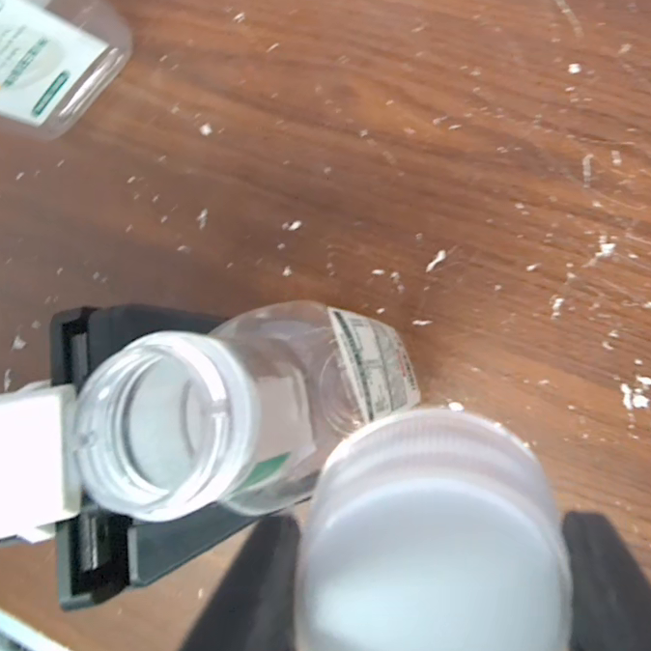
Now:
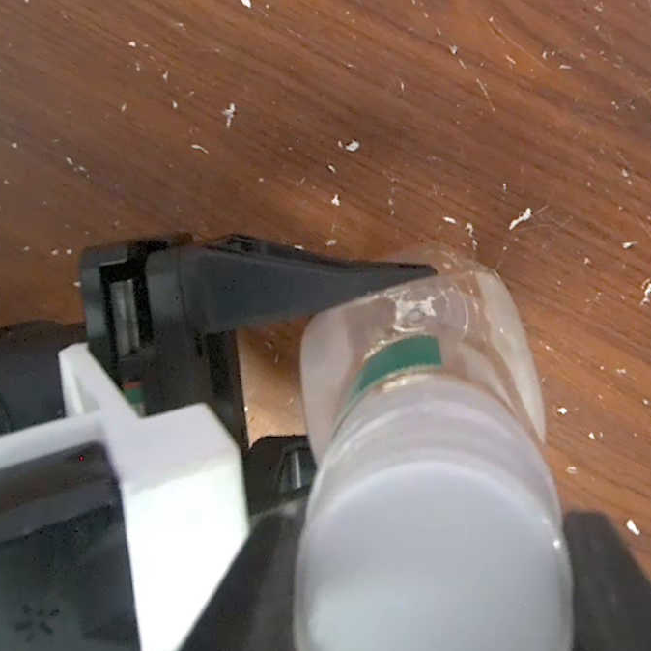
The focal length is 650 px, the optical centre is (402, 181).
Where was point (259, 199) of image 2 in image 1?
[229, 279]
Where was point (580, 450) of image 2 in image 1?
hidden
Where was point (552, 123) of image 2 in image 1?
[451, 175]
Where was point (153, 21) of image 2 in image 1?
[143, 159]
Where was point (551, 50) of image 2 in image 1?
[442, 116]
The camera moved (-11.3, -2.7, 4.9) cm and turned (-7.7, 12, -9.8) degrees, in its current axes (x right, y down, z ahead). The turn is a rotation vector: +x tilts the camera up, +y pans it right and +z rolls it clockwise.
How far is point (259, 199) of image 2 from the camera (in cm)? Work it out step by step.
In image 1: (229, 279)
Lens distortion: small
Corrected for the turn = (229, 279) rotated by (7.7, -12, 9.8) degrees = (67, 150)
Disparity in x = 67 - 259 = -192 px
Pixels from centre = 67 - 402 = -335 px
Depth = (focal length * move right - pixels from centre * move ahead) / disparity = (650 * (-11.3) - (-335) * 4.9) / (-192) = (-7345 - (-1641.5)) / (-192) = -5703.5 / (-192) = 29.7 cm
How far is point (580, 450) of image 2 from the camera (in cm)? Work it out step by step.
In image 1: hidden, so can't triangulate
Depth by eye ~ 29.7 cm
